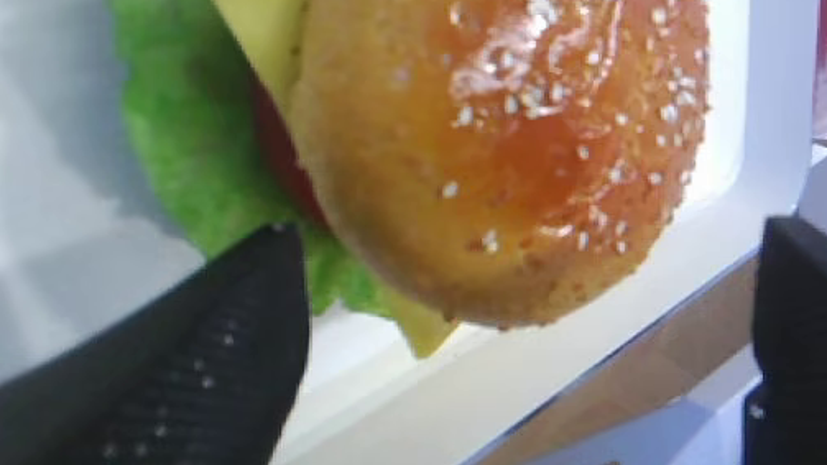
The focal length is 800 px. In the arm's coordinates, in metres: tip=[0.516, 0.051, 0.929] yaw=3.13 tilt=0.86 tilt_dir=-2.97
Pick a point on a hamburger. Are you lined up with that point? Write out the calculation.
Hamburger: pixel (507, 46)
Where the gripper would land, going straight down: (494, 293)
Error right in the image: about 0.004 m
Error up in the image: about 0.039 m
Image right, in the arm's axes = (cos(yaw), sin(yaw)) = (cos(3.13), sin(3.13)) = (-1.000, 0.012)
Image up, in the arm's axes = (-sin(yaw), cos(yaw)) = (-0.012, -1.000)
Move = error right * image right + error up * image up = 0.004 * (-1.000, 0.012) + 0.039 * (-0.012, -1.000) = (-0.004, -0.039) m
Target = tip + move = (0.516, 0.051) + (-0.004, -0.039) = (0.512, 0.012) m
Length of the move = sqrt((-0.004)^2 + (-0.039)^2) = 0.039 m
Lined up (within 0.02 m)? 0.039 >= 0.02, so no
